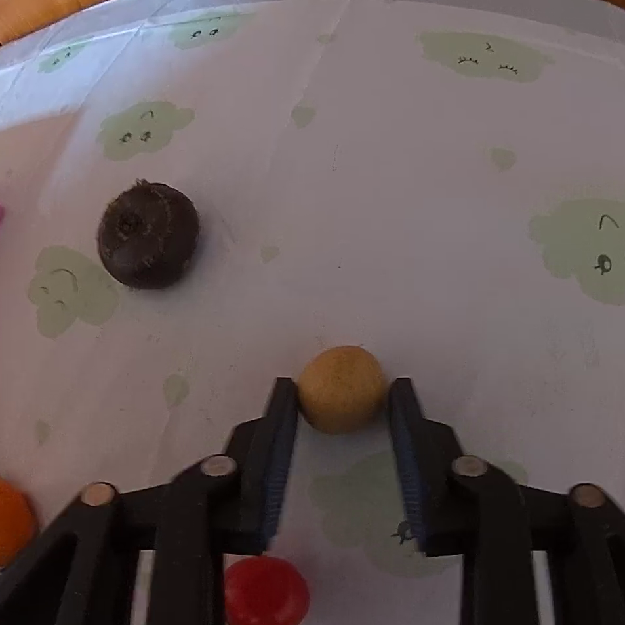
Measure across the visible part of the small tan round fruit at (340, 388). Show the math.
Physical size ≈ 2.4 cm
Opposite edges: (327, 350), (355, 429)
Size in pixels = √((355 − 327)² + (429 − 350)²) = 84 px
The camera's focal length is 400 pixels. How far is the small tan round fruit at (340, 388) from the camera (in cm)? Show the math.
Distance = focal length × physical size / size in pixels = 400 × 2.4 / 84 = 11.4 cm
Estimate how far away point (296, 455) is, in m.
0.123
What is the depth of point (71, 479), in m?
0.125
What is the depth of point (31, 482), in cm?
12.4
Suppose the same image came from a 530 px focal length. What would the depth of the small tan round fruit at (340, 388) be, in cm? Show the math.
Distance = focal length × physical size / size in pixels = 530 × 2.4 / 84 = 15.1 cm
